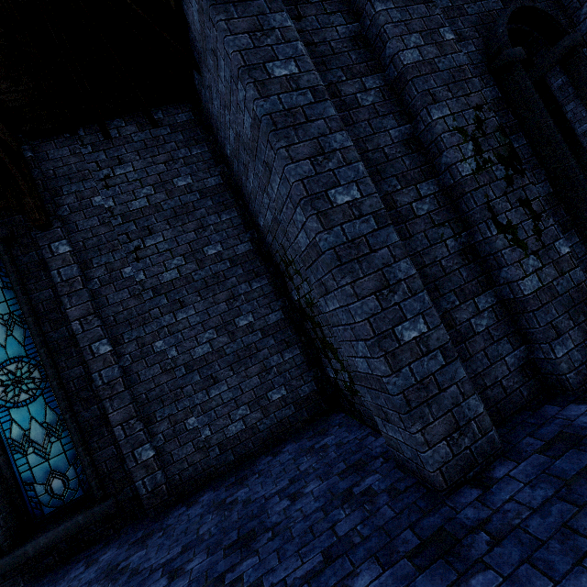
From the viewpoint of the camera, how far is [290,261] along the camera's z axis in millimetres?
4918

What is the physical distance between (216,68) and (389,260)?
10.1ft

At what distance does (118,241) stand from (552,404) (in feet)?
22.6

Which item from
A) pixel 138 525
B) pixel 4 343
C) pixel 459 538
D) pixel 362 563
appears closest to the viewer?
pixel 459 538

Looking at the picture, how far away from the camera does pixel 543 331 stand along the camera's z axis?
10.5 ft

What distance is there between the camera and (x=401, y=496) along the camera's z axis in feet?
9.39

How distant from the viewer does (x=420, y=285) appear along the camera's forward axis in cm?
296

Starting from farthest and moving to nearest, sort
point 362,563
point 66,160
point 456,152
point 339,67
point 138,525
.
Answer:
point 66,160, point 138,525, point 339,67, point 456,152, point 362,563

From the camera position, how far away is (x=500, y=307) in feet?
11.4

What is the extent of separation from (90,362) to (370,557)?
497 centimetres

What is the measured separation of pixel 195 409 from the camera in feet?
17.4

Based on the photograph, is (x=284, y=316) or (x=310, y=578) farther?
(x=284, y=316)

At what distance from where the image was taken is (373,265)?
2.88 m

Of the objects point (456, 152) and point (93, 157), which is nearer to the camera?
point (456, 152)

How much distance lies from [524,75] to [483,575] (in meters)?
5.38

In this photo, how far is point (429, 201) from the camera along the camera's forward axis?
11.5 ft

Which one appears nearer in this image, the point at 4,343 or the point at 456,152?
the point at 456,152

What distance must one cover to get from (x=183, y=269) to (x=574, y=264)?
5875mm

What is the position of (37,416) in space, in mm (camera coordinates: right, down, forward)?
(-4500, 2166, 5152)

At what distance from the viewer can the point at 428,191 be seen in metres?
3.54

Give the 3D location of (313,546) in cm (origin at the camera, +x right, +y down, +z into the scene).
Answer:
(19, 237, 276)

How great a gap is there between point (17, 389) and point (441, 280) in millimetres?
7029

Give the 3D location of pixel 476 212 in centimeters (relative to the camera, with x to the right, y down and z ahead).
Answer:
(208, -92, 333)
